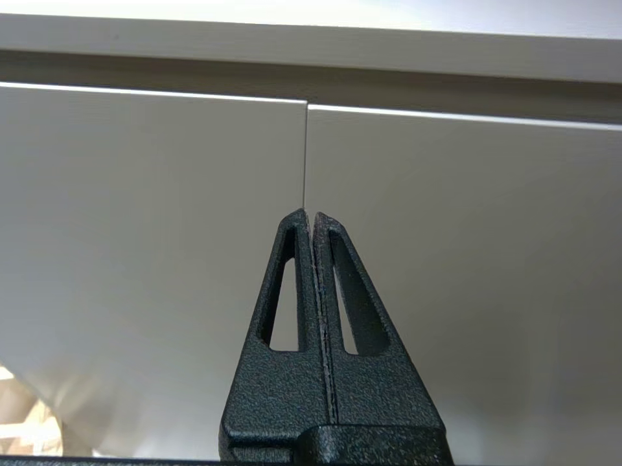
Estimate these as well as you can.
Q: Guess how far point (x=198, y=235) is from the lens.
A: 38.1 cm
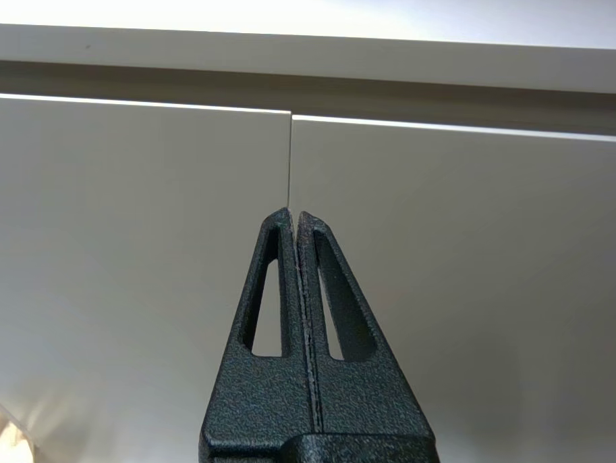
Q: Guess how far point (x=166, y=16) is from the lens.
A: 26.5 cm
